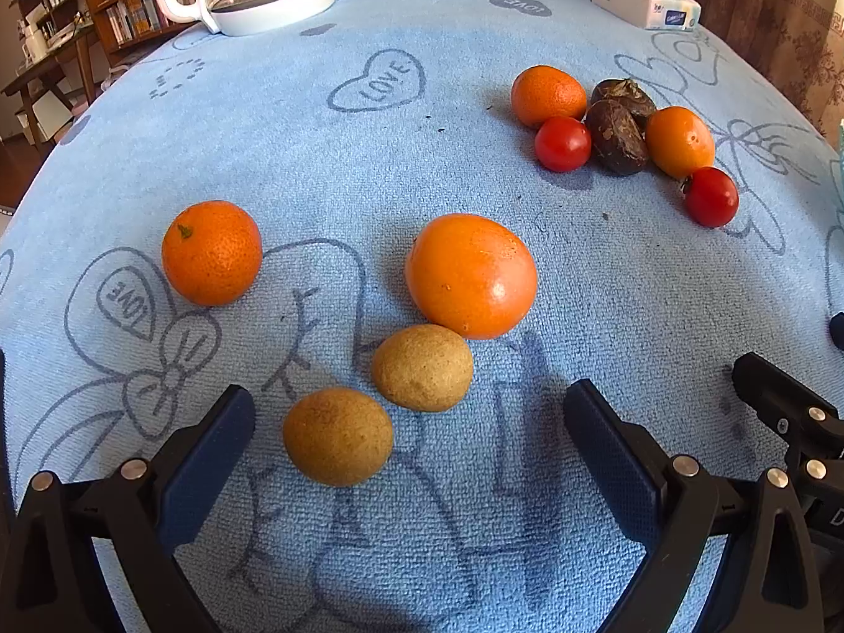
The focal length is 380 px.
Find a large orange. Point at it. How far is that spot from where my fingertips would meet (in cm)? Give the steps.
Where the fingertips would meet: at (407, 377), depth: about 13.1 cm
Large orange: at (468, 273), depth: about 10.4 cm
Forward = object depth - fingertip depth = 10.4 - 13.1 = -2.7 cm
Right of the fingertips: about 1.7 cm
Down from the fingertips: about -3.6 cm
Distance = sqrt(forward^2 + right^2 + down^2) = sqrt((-2.7)^2 + 1.7^2 + (-3.6)^2) = 4.8 cm
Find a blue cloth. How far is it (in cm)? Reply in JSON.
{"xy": [365, 121], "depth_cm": 19.3}
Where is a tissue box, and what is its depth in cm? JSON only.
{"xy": [655, 6], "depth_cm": 27.9}
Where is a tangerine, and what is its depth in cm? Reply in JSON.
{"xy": [544, 93], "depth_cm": 16.3}
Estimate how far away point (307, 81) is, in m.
0.225
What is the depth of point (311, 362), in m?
0.119
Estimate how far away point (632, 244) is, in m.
0.141
